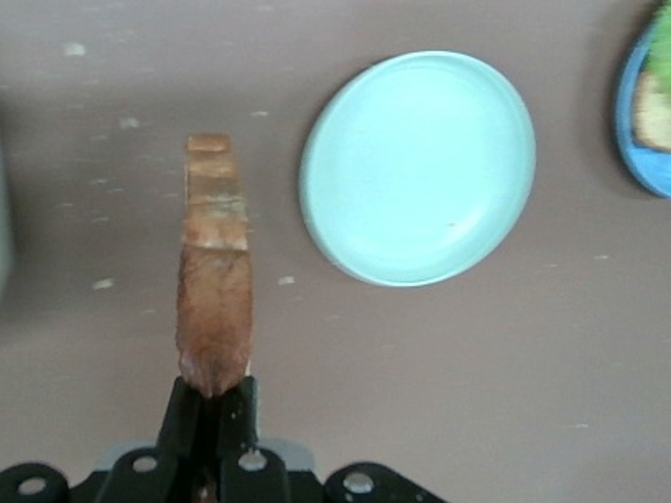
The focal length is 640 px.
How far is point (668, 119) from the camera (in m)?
0.55
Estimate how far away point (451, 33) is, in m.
0.52
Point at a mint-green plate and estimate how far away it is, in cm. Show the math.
Location: (421, 152)
Edge pixels: (418, 53), (418, 285)
Span in the image = 285 - 53 = 232 px
Physical span ≈ 19.8 cm
Depth = focal length * physical span / span in the image = 640 * 19.8 / 232 = 54.6 cm
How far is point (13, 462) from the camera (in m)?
0.54
